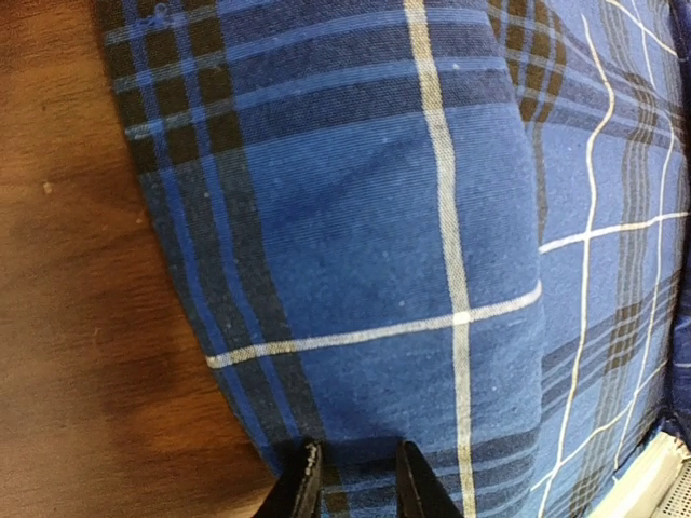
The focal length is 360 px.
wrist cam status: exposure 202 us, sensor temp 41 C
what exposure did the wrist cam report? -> The wrist cam reported an exposure of 202 us.
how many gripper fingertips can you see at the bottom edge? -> two
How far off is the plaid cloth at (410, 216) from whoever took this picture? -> 7.3 centimeters
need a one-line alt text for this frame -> Close-up of checked blue fabric with white and dark stripes lying on a brown wood-grain surface.
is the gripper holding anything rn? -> nothing clearly gripped, fingers are open at the fabric
